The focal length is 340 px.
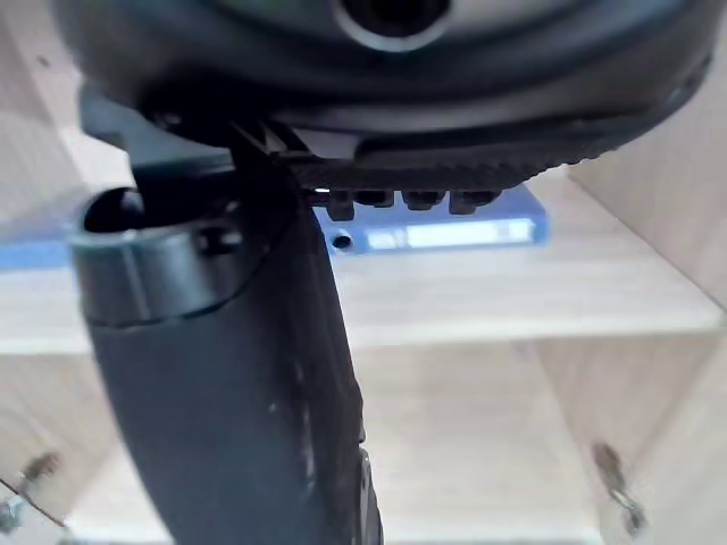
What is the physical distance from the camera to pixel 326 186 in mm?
81

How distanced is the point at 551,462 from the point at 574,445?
1.36 inches

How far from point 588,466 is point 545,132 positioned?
0.469 m

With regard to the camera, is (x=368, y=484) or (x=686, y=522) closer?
(x=368, y=484)

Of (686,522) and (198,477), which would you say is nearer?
(198,477)

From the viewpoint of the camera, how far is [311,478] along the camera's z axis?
2.45 inches

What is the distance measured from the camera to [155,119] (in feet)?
0.172

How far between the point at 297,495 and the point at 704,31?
9.4 centimetres

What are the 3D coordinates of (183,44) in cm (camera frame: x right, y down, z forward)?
(-2.4, -3.0, 4.4)

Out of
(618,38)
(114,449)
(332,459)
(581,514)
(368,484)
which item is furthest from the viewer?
(114,449)

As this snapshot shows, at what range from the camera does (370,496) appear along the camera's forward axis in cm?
8.9

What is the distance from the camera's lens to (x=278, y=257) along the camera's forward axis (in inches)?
2.26

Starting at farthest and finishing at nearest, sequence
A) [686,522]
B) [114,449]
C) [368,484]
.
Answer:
[114,449]
[686,522]
[368,484]

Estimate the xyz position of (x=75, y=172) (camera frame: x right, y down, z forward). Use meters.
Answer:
(-0.447, -0.160, 0.509)

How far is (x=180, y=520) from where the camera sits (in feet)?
0.190

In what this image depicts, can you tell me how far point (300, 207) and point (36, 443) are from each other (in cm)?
58.8

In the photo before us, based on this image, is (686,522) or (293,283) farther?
(686,522)

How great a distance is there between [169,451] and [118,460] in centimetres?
64.2

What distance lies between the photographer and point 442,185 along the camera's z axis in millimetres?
79

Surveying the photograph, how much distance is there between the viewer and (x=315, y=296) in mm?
66

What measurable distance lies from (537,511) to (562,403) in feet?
0.415

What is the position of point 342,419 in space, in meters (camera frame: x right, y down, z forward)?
(-0.006, 0.029, 0.071)

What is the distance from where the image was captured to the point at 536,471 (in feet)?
1.378
